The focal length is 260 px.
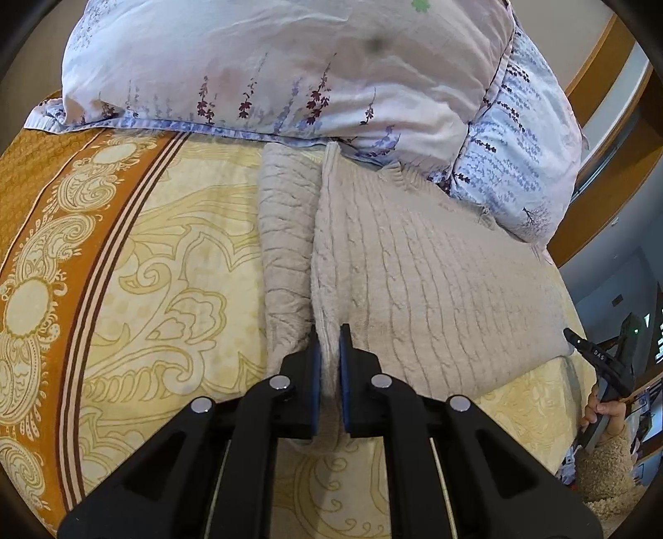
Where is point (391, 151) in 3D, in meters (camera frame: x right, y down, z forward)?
(0.068, -0.133, 0.257)

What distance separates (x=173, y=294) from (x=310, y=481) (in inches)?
4.53

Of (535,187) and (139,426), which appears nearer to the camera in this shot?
(139,426)

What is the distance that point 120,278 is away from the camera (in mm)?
104

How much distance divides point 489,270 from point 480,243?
0.045 metres

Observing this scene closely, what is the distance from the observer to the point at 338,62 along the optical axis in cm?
16.9

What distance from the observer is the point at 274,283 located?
0.424ft

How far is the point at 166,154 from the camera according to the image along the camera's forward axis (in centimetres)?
16.8

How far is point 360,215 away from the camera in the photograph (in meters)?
0.181

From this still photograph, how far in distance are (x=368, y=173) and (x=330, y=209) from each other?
10.9 centimetres

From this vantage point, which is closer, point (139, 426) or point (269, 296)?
point (139, 426)

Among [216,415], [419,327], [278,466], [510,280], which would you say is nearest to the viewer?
[216,415]

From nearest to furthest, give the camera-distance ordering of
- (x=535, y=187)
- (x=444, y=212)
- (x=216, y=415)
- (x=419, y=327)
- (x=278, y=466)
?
(x=216, y=415) → (x=278, y=466) → (x=419, y=327) → (x=444, y=212) → (x=535, y=187)

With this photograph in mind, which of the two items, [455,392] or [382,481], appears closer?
[382,481]

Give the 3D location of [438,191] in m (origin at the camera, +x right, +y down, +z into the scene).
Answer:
(0.145, -0.107, 0.310)

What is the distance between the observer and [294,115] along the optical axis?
203 mm

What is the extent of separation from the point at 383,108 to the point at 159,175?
0.216 meters

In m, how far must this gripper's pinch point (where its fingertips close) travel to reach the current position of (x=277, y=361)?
0.033

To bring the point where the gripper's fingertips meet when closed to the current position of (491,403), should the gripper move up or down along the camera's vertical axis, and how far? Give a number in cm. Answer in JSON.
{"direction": "down", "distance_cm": 6.8}

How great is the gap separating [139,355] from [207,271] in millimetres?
60

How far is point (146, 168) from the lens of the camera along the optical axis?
0.497ft

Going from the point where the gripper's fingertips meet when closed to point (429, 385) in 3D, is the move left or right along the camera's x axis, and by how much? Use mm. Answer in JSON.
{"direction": "right", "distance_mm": 57}

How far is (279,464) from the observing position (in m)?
0.090

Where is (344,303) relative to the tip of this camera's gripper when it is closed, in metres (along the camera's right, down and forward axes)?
(0.008, -0.018, 0.005)

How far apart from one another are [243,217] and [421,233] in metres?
0.139

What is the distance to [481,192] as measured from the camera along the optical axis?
1.038 feet

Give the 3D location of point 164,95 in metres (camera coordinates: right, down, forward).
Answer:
(-0.142, -0.151, 0.145)
